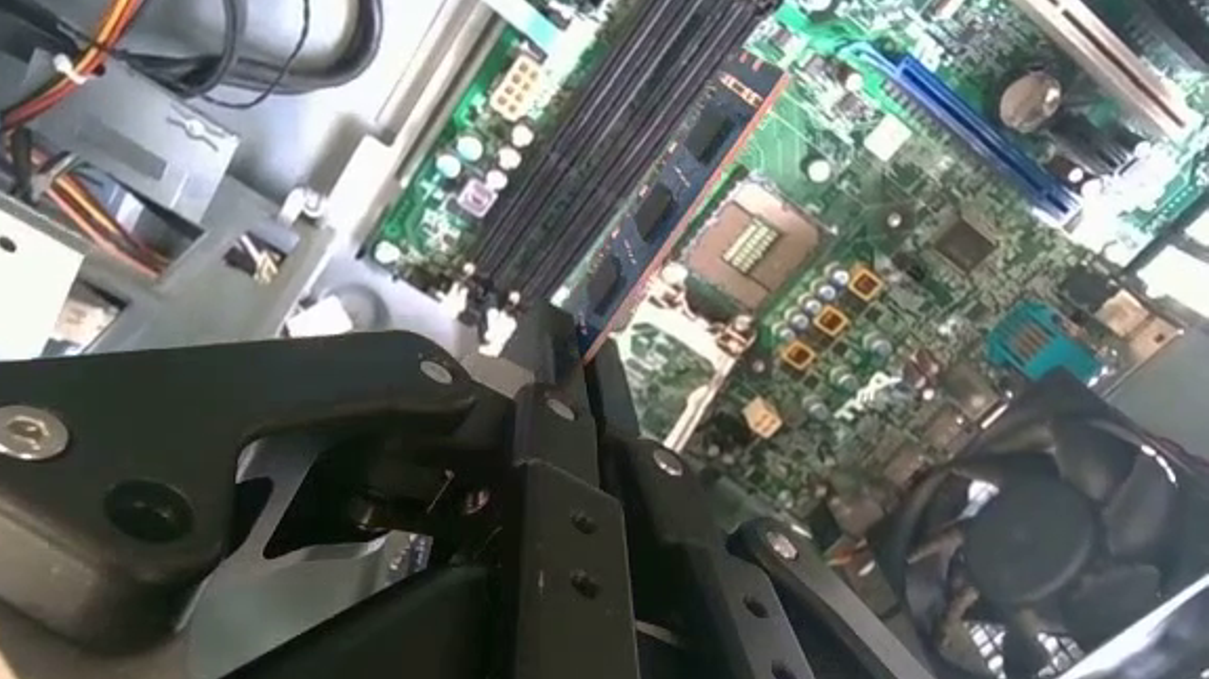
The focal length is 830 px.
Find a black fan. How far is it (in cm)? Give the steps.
Position in the image: (1037, 539)
Endpoints: (916, 623), (1166, 456)
Size in pixels = √((1166 - 916)² + (623 - 456)²) = 301 px
Real size ≈ 9.0 cm
Depth = focal length · real size / size in pixels = 830 · 9.0 / 301 = 24.8 cm
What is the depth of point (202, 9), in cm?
27.9
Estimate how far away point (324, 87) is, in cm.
29.0
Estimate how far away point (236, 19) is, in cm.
25.6
